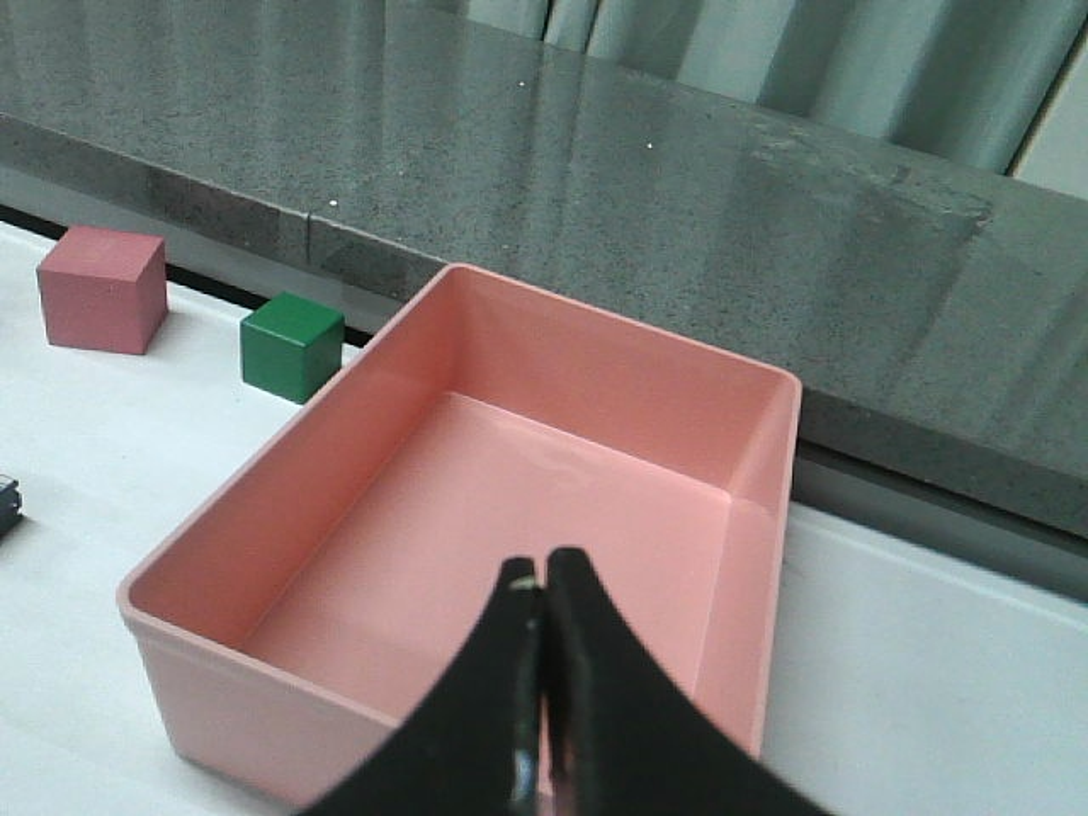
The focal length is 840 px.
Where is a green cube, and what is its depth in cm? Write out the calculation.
Location: (293, 339)
Edge pixels: (273, 392), (306, 299)
Span in the image = sqrt((306 - 273)**2 + (392 - 299)**2) = 99 px
Physical span ~ 6.7 cm
Depth = focal length * physical span / span in the image = 840 * 6.7 / 99 = 56.8 cm
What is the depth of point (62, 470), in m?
0.484
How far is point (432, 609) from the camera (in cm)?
44.0
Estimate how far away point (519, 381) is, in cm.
57.7
